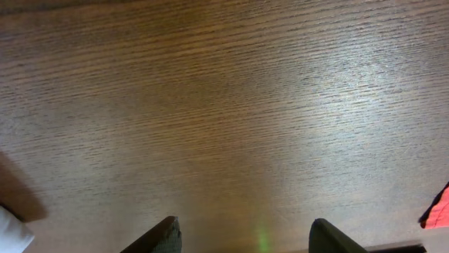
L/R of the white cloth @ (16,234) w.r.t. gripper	left
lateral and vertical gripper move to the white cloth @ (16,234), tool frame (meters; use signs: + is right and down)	[-0.193, 0.090]
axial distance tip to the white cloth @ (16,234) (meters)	0.084
